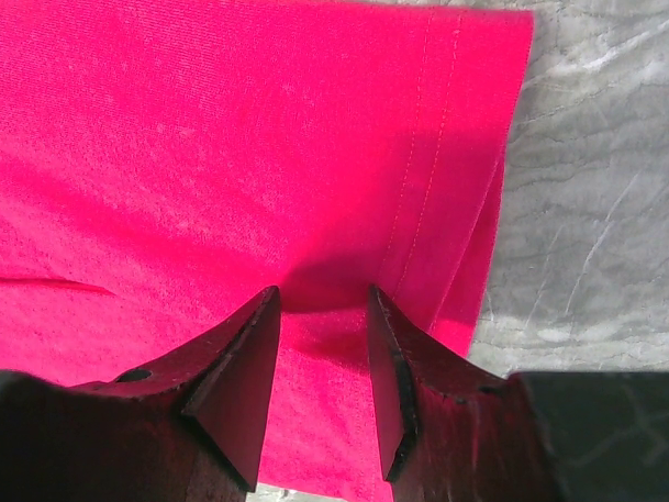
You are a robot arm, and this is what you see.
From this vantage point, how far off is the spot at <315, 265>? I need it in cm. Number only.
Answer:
14.0
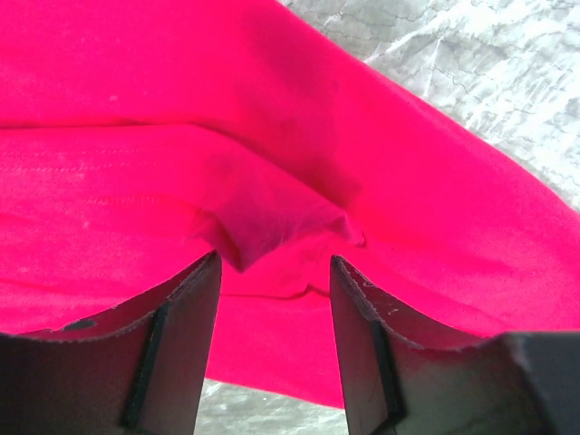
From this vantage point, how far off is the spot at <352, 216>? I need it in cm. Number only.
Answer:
21.2
